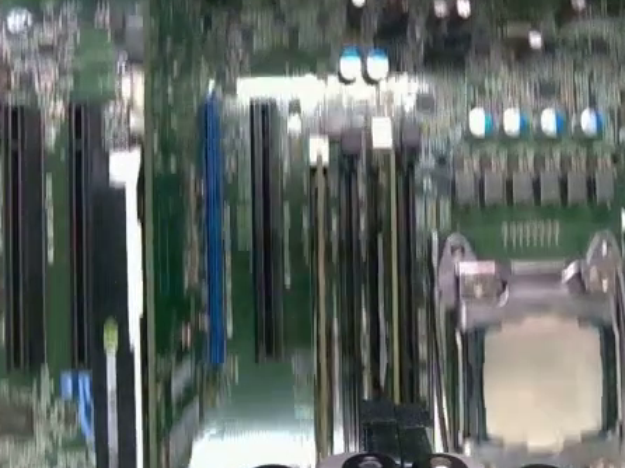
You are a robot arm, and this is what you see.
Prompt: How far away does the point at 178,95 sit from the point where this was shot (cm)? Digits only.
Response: 15.0

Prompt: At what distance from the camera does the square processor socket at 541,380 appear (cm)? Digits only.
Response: 19.2

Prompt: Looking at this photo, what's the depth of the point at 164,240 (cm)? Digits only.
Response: 13.8

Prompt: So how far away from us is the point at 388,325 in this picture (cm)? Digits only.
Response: 19.7

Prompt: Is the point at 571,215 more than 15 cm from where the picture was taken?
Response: yep

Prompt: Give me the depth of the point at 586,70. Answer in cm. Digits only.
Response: 19.7

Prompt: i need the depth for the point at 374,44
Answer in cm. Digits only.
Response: 19.7

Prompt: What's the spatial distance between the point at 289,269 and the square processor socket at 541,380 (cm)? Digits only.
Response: 9.8

